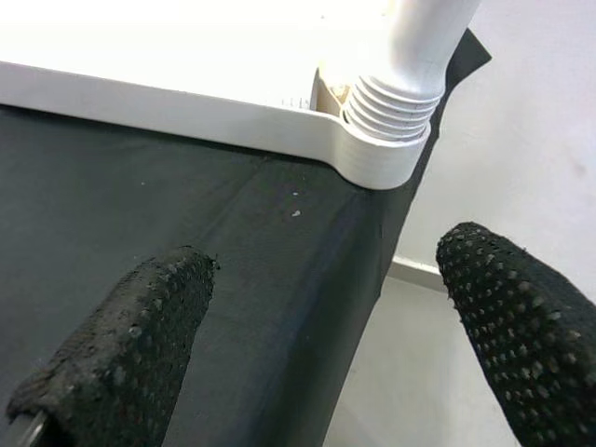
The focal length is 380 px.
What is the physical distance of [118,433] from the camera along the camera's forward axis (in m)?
0.058

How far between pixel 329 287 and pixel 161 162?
0.473 ft

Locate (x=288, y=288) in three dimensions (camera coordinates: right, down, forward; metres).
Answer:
(-0.007, 0.033, 0.196)

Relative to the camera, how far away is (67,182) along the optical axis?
240mm

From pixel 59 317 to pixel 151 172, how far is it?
107 millimetres

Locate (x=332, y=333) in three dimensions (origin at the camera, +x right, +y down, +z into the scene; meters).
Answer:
(0.016, 0.054, 0.187)

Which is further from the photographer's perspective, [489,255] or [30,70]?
[30,70]

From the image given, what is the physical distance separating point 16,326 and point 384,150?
0.211 m

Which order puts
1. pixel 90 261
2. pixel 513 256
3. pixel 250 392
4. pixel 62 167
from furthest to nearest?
1. pixel 62 167
2. pixel 90 261
3. pixel 250 392
4. pixel 513 256

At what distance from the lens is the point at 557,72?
60.4 cm

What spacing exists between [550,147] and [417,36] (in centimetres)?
63.9

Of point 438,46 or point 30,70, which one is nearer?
point 438,46

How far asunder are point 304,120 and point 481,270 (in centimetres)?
19.3

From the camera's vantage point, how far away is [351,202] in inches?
9.49

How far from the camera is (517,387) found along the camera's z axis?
0.230 feet

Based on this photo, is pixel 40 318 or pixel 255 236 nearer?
pixel 40 318

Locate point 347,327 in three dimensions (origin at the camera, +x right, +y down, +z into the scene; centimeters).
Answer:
(2.5, 5.5, 20.4)

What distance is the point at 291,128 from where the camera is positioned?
0.260 m

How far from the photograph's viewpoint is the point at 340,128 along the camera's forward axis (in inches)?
9.52

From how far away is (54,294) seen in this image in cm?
18.6

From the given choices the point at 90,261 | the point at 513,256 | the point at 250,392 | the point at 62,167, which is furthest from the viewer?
the point at 62,167

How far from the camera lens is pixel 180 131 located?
0.278 m
